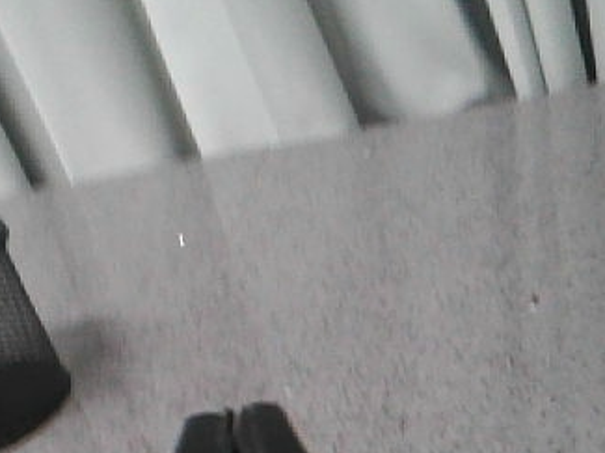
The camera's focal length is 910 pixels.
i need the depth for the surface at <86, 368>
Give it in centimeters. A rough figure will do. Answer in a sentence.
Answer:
Along the camera's viewing axis, the surface at <86, 368> is 49cm out.
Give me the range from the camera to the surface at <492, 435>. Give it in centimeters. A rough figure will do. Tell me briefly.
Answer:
The surface at <492, 435> lies at roughly 37cm from the camera.
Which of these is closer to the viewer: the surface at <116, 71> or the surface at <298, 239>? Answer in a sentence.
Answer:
The surface at <116, 71> and the surface at <298, 239> differ in depth, and the closer of them is the surface at <298, 239>.
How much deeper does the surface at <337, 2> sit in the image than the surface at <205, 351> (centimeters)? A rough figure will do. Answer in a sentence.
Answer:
The surface at <337, 2> is more remote from the camera than the surface at <205, 351> by 20cm.
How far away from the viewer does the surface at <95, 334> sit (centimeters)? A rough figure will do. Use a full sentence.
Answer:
The distance from the camera to the surface at <95, 334> comes out to 52cm.
